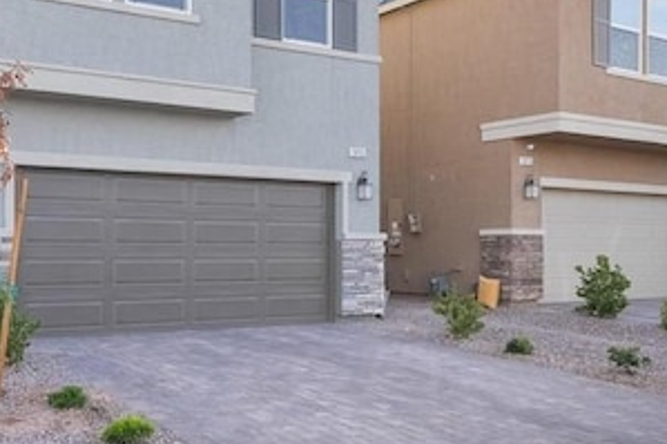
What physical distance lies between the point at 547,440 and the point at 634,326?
7.81 metres

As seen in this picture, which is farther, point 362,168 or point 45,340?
point 362,168

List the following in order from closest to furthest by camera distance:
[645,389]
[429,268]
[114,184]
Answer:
[645,389]
[114,184]
[429,268]

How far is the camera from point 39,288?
37.8 feet

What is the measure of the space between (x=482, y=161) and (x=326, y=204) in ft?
16.0

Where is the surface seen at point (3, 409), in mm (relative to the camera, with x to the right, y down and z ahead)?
(-2697, 1542, 7313)

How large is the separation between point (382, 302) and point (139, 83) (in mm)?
5551

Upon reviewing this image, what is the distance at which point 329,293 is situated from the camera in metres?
14.5

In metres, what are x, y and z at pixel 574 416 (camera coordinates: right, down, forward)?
(2.13, 1.74, 8.84)

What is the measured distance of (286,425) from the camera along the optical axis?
7846mm

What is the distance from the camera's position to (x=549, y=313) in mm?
16495

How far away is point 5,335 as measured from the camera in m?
7.68

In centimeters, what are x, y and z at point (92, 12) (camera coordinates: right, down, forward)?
(-306, -268, 1134)

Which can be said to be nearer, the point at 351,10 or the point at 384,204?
the point at 351,10

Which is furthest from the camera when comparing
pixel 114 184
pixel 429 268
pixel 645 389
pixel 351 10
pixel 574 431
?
pixel 429 268

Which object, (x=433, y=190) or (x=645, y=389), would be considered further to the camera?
(x=433, y=190)

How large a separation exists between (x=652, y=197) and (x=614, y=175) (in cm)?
147

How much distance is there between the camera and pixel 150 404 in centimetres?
811

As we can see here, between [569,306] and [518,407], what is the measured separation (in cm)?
907

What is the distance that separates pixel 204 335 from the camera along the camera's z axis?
1228cm

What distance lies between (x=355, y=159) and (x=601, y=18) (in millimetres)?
6151

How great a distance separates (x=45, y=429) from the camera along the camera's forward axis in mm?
6813

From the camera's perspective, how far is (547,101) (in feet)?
56.2
